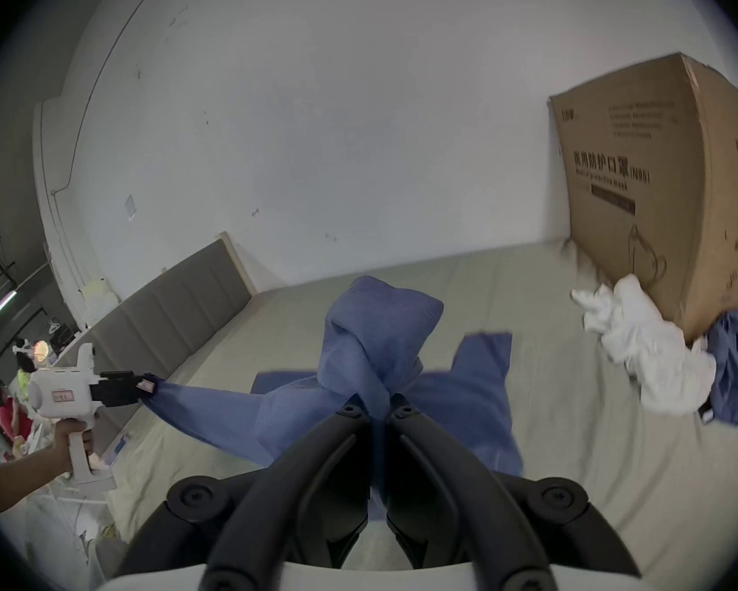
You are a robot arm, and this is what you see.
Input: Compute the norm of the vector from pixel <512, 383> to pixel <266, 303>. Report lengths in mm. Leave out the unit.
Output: 1029
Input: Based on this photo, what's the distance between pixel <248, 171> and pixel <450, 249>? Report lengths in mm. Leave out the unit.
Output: 927
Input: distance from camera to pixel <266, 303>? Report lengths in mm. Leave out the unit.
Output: 1094
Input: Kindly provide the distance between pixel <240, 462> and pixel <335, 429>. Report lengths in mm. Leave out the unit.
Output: 459
